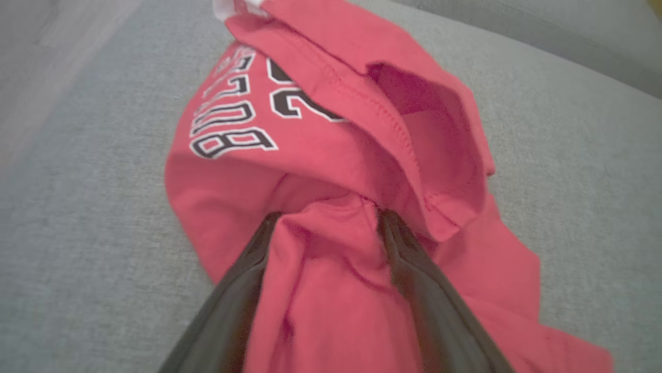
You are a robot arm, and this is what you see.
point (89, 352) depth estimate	3in
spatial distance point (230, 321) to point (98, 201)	4in
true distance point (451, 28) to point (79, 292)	11in
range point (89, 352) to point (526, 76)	11in
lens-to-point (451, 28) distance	7in
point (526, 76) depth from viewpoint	7in
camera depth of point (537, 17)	13in
